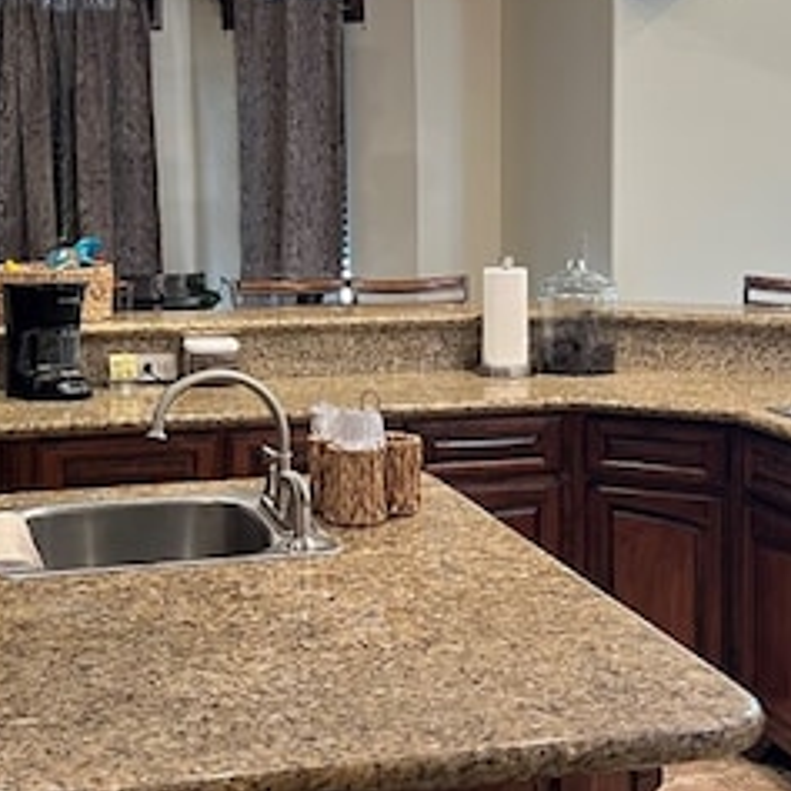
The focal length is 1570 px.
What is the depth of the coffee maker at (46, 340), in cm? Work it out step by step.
Endpoints: (46, 281), (46, 400)
True size ≈ 30.1 cm
Apparent size = 400 - 281 = 119 px
Depth = focal length · true size / apparent size = 1570 · 30.1 / 119 = 397.1 cm
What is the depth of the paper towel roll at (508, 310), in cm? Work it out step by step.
Endpoints: (505, 257), (505, 377)
True size ≈ 33.0 cm
Apparent size = 377 - 257 = 120 px
Depth = focal length · true size / apparent size = 1570 · 33.0 / 120 = 431.8 cm
